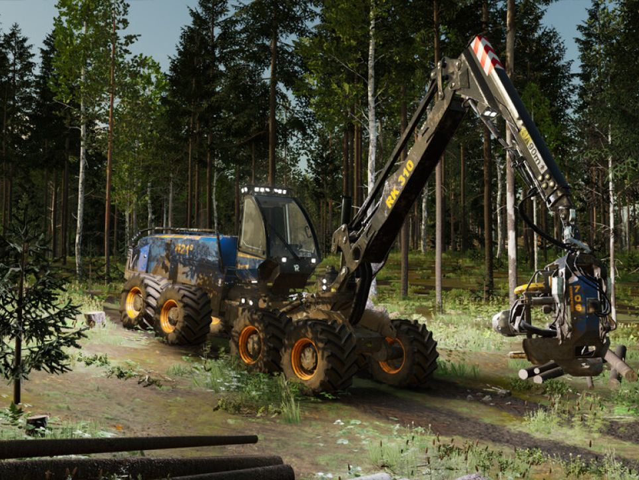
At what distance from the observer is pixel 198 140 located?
42.0 m

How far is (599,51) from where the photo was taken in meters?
32.0

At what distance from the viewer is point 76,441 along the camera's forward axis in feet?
17.4

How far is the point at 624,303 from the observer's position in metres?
27.7

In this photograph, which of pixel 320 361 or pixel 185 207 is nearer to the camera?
pixel 320 361

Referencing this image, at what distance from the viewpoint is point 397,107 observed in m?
31.2

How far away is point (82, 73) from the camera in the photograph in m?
30.3

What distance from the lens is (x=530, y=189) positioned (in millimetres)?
6556

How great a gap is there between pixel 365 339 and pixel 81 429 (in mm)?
4589

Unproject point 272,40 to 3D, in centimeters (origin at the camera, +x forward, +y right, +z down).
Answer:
(2988, -225, -965)

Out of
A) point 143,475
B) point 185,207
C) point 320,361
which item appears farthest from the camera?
point 185,207

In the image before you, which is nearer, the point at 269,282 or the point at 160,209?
the point at 269,282

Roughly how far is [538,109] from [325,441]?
29.0 metres

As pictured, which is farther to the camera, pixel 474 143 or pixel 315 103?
pixel 474 143

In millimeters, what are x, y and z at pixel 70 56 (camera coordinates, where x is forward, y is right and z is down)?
(29910, -11738, -8690)

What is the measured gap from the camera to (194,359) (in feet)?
40.6

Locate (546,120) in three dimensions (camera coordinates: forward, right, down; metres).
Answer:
(33.33, 12.65, -6.65)

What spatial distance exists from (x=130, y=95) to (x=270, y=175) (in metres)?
8.31

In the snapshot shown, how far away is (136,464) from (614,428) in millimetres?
6862

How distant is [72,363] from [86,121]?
75.6 ft

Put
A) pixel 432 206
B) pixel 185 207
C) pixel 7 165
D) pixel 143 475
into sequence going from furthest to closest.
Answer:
pixel 185 207 > pixel 432 206 > pixel 7 165 > pixel 143 475

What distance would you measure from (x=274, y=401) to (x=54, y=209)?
49118 millimetres

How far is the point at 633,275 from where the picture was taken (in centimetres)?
3763
